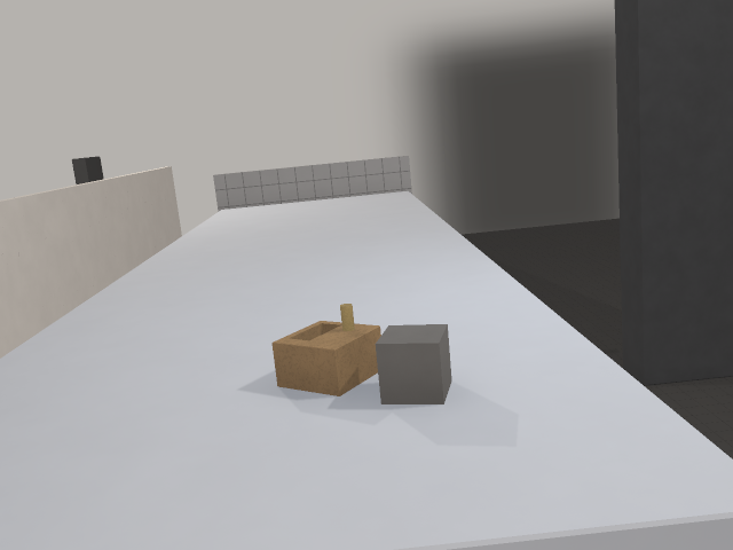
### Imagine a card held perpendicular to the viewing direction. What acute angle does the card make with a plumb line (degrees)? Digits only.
12

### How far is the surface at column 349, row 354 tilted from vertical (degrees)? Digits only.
0

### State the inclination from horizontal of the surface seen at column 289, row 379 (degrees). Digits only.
90

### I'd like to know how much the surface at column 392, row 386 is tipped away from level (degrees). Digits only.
90

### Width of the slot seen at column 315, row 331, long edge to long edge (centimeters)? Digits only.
2.2

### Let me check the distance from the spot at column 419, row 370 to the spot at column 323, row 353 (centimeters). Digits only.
8.3

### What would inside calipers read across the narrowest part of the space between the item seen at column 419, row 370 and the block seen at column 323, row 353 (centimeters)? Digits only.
2.4

